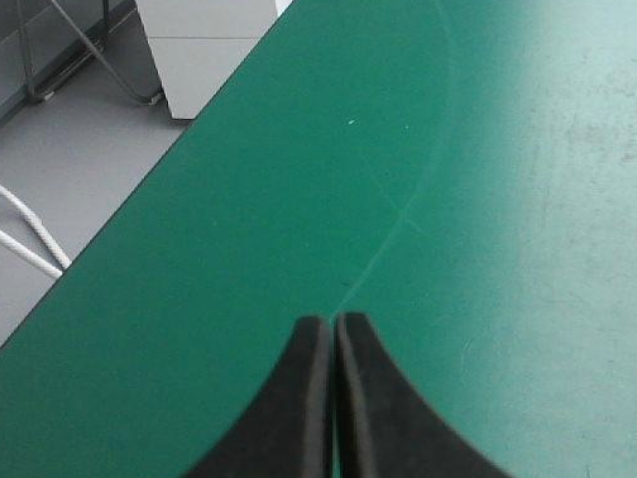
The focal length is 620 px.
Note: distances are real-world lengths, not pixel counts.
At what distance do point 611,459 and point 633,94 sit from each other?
0.293 meters

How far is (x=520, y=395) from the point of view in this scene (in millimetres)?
299

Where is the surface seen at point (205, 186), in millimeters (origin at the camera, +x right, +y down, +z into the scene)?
(-80, -37, 439)

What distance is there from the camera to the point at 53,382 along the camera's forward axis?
33.7 cm

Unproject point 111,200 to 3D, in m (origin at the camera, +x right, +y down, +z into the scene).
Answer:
(-0.574, -0.108, 1.746)

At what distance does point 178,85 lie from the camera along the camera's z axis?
187.7cm

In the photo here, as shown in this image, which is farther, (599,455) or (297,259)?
(297,259)

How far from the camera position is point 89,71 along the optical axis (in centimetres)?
233.1

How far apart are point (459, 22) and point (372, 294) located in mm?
335

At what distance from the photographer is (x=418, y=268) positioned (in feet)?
1.183

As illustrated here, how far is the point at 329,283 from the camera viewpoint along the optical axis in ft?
1.185

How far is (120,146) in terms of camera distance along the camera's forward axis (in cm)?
193.3

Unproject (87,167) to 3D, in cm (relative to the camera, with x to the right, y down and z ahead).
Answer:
(-68.7, -21.4, 186.9)

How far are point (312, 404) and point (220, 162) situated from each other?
1.267 feet

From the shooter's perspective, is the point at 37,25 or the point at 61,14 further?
the point at 37,25

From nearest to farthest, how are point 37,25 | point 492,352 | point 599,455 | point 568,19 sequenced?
point 599,455 → point 492,352 → point 568,19 → point 37,25

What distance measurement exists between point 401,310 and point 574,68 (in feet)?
0.915

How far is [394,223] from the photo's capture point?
39.0cm

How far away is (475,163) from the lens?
421 millimetres

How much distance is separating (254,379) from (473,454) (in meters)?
0.257

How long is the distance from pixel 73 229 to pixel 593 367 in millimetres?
1578

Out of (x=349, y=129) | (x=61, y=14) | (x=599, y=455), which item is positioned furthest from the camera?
(x=61, y=14)
